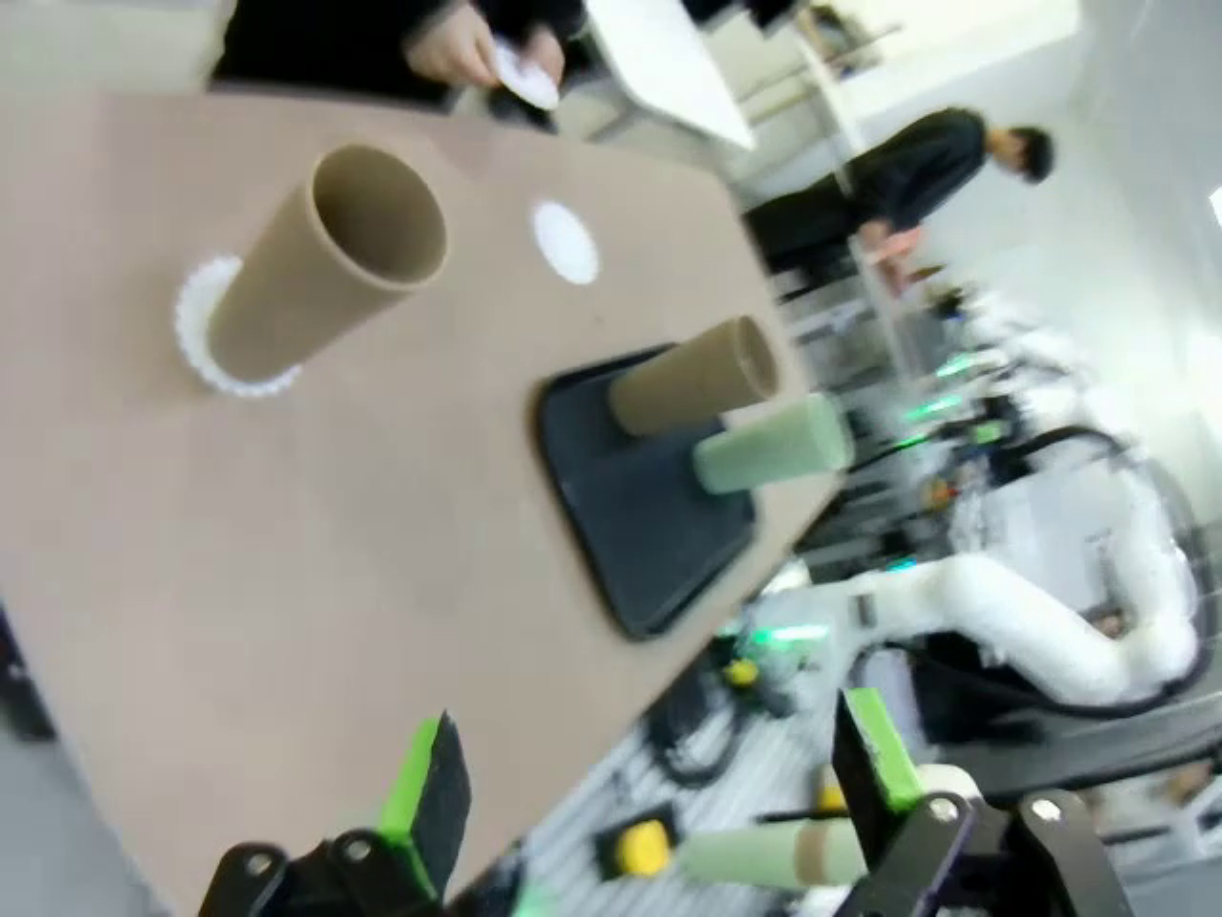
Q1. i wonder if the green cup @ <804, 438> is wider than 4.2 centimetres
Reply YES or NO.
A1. YES

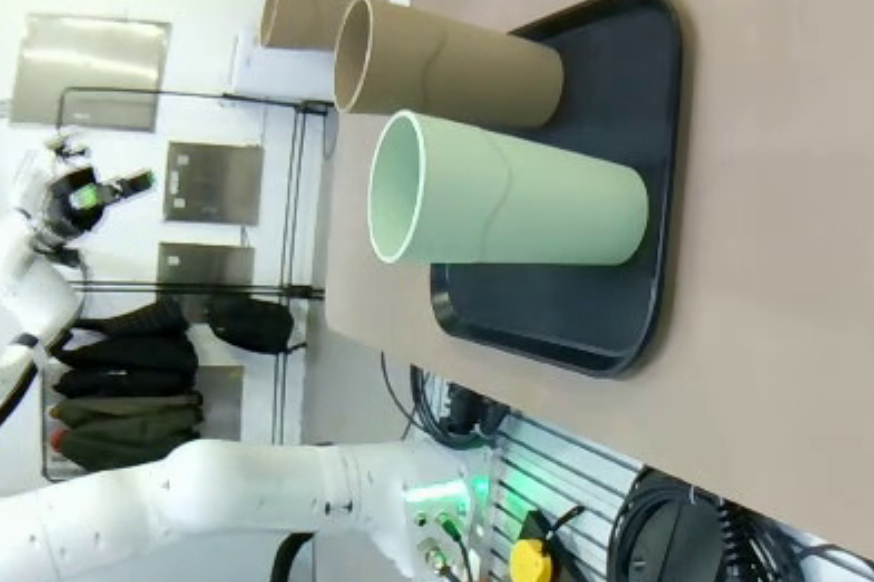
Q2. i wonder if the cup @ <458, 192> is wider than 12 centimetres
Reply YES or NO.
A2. NO

